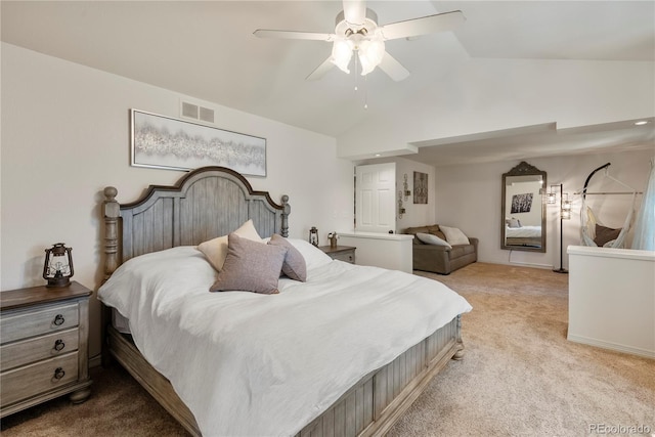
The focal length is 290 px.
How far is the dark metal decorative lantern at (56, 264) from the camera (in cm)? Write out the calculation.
Opposite edges: (58, 242), (58, 286)
True span: about 30.2 cm
Apparent span = 286 - 242 = 44 px
Depth = focal length * true span / apparent span = 290 * 30.2 / 44 = 199.0 cm
